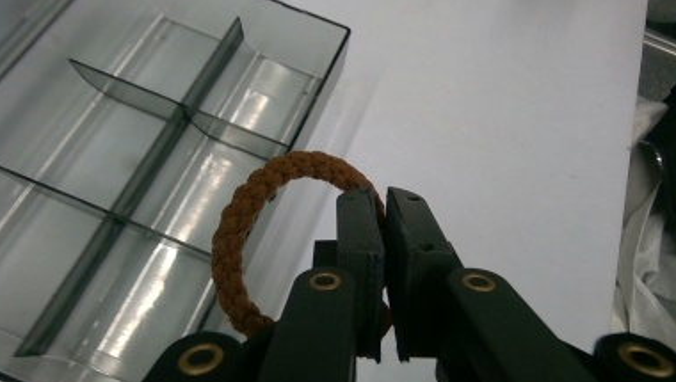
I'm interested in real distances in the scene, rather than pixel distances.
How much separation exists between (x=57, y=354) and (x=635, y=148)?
1.418 feet

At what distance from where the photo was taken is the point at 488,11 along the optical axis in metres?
0.262

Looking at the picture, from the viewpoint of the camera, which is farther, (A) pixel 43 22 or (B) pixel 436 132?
(B) pixel 436 132

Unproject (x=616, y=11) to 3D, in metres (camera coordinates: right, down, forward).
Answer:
(0.201, -0.130, 0.275)

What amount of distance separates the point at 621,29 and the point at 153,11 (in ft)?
1.018

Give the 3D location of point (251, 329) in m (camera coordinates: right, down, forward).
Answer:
(-0.019, 0.030, 0.084)

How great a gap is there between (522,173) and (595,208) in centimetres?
4.6

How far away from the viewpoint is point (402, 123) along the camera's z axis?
22.4 centimetres

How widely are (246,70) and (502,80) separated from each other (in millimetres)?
158

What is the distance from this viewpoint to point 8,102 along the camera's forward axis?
16.7 centimetres

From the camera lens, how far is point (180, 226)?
0.188m

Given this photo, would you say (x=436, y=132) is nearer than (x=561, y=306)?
No

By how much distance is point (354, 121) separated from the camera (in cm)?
22.1

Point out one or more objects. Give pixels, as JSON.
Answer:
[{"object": "brown braided ring", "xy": [260, 214]}]

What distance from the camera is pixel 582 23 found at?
10.52 inches

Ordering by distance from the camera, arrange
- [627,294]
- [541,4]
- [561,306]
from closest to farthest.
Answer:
1. [561,306]
2. [541,4]
3. [627,294]

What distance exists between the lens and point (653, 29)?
3.827 feet

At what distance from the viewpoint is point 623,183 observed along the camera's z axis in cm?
22.3
